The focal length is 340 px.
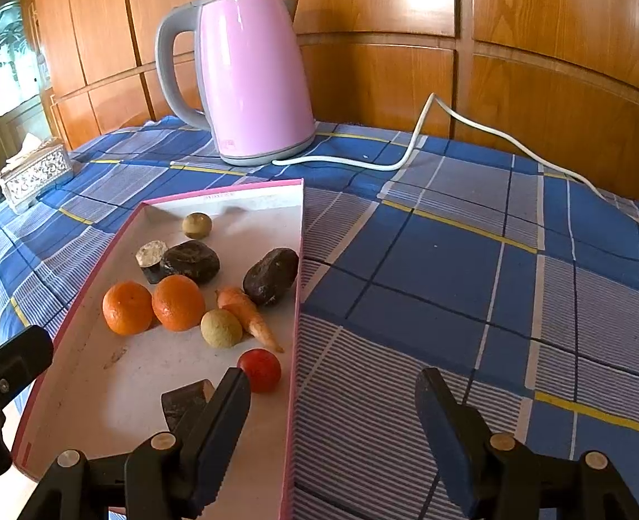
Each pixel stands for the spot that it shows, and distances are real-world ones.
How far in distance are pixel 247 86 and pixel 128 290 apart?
287 mm

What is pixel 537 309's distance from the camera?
226 mm

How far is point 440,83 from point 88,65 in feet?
3.446

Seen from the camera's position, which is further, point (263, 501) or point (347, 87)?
point (347, 87)

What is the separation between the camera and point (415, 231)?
0.306 m

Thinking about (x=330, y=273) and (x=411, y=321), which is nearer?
(x=411, y=321)

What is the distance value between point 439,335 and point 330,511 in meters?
0.135

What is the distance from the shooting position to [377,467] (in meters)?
0.152

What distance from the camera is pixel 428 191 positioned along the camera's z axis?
35.5cm

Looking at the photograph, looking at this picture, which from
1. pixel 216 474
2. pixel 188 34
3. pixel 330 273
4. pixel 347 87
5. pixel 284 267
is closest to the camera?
pixel 216 474

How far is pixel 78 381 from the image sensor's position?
0.200 metres

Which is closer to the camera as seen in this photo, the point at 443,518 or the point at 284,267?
the point at 443,518

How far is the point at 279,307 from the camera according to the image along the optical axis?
23.6 centimetres

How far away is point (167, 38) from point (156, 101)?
1.627ft

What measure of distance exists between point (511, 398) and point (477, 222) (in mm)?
187

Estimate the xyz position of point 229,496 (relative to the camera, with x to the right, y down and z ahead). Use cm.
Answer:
(-4.8, 12.1, 14.2)

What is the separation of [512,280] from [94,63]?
118.9cm

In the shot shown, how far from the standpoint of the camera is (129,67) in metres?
0.714

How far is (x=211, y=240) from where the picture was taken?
31.5cm

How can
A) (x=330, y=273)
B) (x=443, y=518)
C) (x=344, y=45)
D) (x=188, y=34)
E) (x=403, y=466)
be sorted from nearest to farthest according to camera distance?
(x=443, y=518)
(x=403, y=466)
(x=330, y=273)
(x=344, y=45)
(x=188, y=34)

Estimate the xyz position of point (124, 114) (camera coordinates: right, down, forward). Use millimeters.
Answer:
(-586, -444, 845)

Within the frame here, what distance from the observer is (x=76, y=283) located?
29.1 centimetres

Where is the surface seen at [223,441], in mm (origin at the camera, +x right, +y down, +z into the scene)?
(-26, 48, 80)
